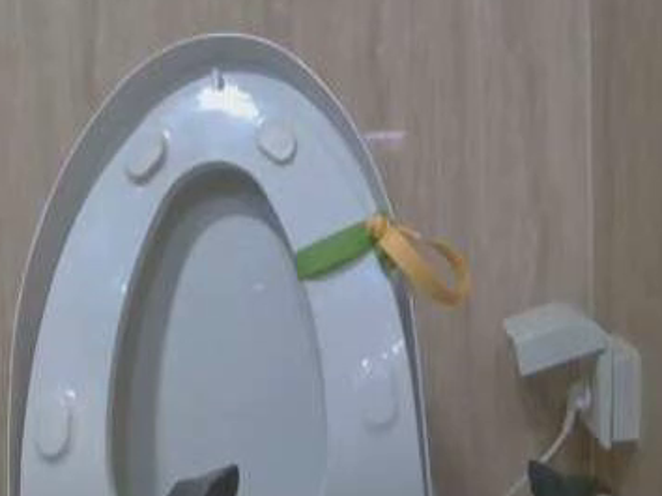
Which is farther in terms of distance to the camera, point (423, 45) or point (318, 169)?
point (423, 45)

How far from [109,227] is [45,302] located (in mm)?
80

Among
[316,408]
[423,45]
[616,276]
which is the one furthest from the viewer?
[423,45]

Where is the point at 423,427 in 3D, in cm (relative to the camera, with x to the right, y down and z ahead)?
(8.2, 11.9, 53.0)

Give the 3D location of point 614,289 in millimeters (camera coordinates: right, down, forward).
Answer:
(390, 42, 817)

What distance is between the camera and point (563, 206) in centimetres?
88.9

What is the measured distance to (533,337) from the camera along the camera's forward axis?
76.8 centimetres

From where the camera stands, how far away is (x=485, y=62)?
878mm

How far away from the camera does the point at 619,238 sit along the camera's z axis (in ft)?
2.620

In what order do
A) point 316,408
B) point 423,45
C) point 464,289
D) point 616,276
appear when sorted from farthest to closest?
1. point 423,45
2. point 616,276
3. point 316,408
4. point 464,289

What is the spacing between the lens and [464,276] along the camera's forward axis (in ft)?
1.826

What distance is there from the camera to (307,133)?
600 mm

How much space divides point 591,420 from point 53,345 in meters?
0.658

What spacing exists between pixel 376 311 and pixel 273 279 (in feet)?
0.401

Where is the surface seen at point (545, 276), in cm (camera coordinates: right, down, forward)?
(32.1, 3.1, 89.8)

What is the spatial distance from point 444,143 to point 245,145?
381 mm

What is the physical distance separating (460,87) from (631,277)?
0.308 m

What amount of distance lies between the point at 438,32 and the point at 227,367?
485mm

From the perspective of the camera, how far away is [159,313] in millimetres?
618

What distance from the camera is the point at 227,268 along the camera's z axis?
62.8 centimetres

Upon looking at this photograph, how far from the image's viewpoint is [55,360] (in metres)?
0.573

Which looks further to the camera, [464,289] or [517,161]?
[517,161]

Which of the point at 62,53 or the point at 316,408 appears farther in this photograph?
the point at 62,53
